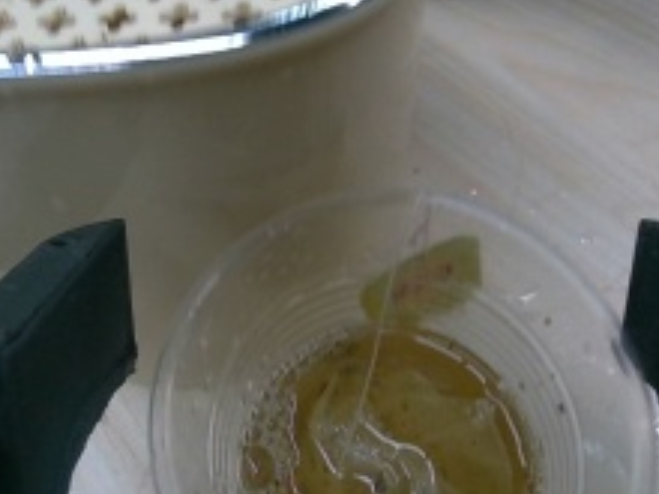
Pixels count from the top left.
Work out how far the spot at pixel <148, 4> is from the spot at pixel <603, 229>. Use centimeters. 15.8 centimetres
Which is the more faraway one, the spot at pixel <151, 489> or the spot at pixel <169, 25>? the spot at pixel <151, 489>
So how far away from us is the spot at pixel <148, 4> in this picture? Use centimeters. 13.1 centimetres
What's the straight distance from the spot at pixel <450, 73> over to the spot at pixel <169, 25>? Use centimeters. 15.3 centimetres
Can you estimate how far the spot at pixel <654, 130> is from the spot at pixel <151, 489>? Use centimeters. 20.5 centimetres
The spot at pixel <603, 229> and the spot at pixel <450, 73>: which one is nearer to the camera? the spot at pixel <603, 229>
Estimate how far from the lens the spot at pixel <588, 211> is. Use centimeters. 21.8 centimetres
